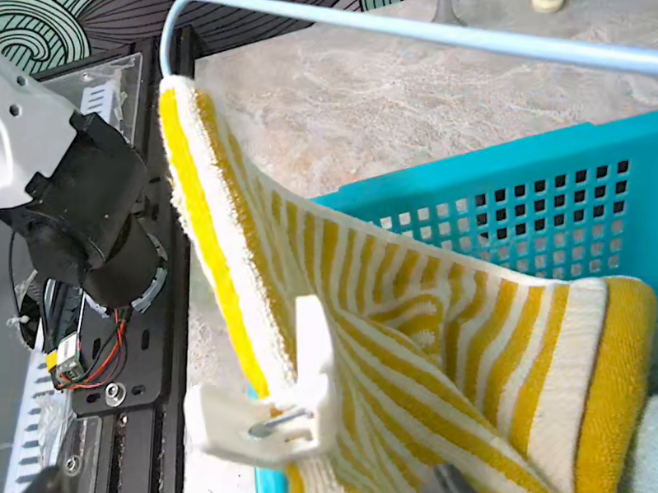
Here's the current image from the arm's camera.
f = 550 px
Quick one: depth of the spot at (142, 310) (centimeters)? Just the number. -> 41.5
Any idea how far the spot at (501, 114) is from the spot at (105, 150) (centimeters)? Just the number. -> 31.5
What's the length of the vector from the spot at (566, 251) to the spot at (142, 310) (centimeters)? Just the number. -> 28.9
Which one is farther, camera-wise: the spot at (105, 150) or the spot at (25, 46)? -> spot at (25, 46)
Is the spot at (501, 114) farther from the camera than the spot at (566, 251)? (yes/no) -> Yes
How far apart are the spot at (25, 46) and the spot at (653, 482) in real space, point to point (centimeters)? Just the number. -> 65.4
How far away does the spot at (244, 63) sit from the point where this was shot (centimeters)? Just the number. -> 56.2
